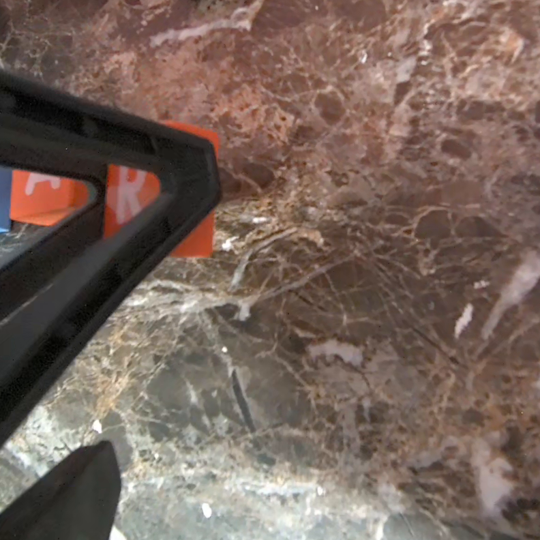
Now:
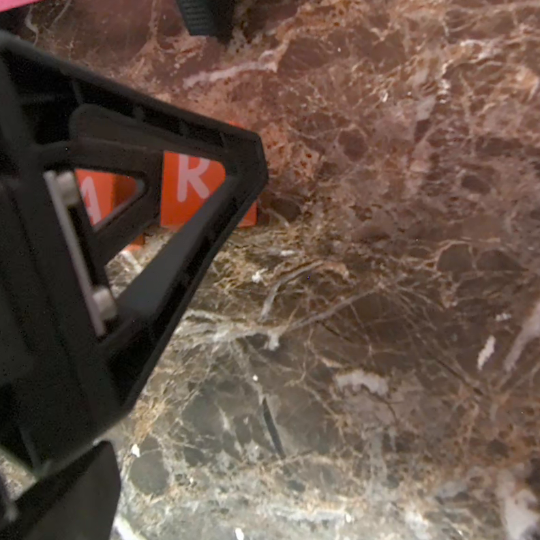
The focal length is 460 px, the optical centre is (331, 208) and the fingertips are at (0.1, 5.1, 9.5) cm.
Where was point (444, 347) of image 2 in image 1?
[420, 316]
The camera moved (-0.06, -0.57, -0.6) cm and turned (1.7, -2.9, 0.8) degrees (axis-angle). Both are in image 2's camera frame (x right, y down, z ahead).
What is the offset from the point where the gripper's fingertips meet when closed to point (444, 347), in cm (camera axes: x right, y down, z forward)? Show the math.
Same point in image 1: (420, 316)
Lens distortion: small, but non-square pixels can throw off triangulation
Depth ≈ 12.5 cm
Right of the camera ≈ 3.1 cm
Down from the camera ≈ 3.5 cm
Offset = (right, down, depth) - fingertips = (3.1, 3.5, 12.5) - (0.1, 5.1, 9.5) = (3.0, -1.6, 3.0) cm
If I closed now, would that point be between the fingertips? no
